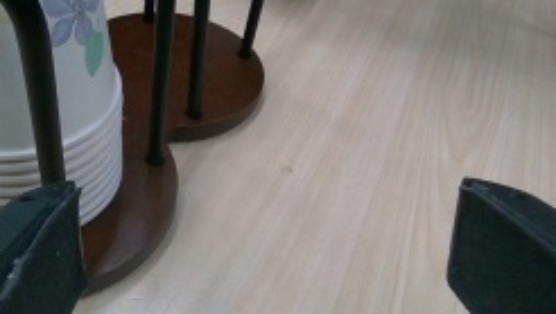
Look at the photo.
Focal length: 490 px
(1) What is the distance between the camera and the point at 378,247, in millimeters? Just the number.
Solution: 222
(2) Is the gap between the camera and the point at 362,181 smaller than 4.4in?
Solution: No
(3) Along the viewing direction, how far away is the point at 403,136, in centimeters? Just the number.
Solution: 28.4
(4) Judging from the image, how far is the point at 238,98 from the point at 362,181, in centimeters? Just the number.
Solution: 7.7
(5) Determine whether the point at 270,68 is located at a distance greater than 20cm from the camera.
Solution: Yes
